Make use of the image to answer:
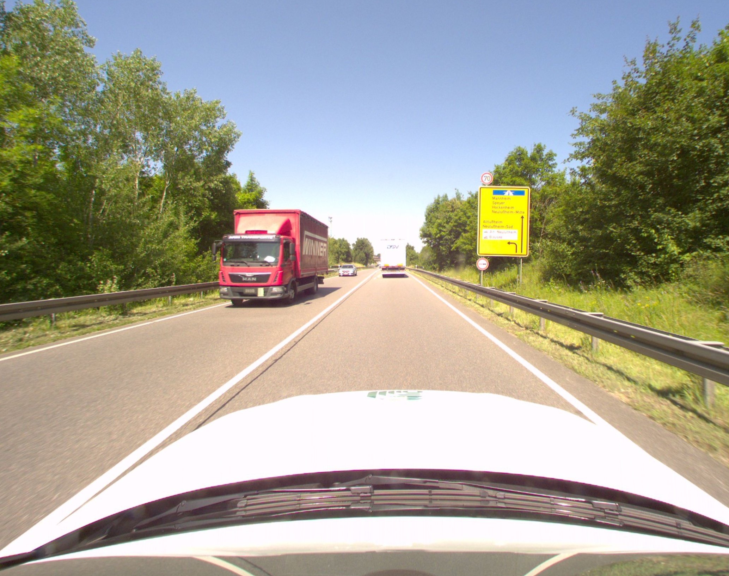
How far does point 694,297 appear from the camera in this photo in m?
7.54

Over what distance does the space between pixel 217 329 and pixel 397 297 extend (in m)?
8.41

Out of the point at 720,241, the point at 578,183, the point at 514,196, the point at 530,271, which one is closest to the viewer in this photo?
the point at 720,241

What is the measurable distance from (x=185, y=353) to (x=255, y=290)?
730 cm

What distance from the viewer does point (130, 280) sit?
15985 millimetres

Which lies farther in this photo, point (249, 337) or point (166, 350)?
point (249, 337)

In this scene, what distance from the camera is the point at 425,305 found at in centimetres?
1209

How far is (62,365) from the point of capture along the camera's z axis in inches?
217

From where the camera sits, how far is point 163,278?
15684mm

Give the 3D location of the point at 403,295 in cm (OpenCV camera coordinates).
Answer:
(187, 34, 1590)

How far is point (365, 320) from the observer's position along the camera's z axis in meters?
9.35

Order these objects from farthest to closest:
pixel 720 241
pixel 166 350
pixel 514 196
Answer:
1. pixel 514 196
2. pixel 720 241
3. pixel 166 350

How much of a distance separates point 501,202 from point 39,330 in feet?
54.9

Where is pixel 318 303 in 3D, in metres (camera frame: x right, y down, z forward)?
(-1.70, 0.55, 13.37)

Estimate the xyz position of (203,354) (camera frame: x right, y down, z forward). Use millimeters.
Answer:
(-2685, 1087, 6090)

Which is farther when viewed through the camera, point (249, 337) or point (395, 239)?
point (395, 239)

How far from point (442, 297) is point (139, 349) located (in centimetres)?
1132

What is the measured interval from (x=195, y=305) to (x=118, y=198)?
611cm

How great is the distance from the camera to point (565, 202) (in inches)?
542

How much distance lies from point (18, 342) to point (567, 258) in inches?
643

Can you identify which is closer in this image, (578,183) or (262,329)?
(262,329)

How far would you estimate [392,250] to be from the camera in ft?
112

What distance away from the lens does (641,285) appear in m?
9.91
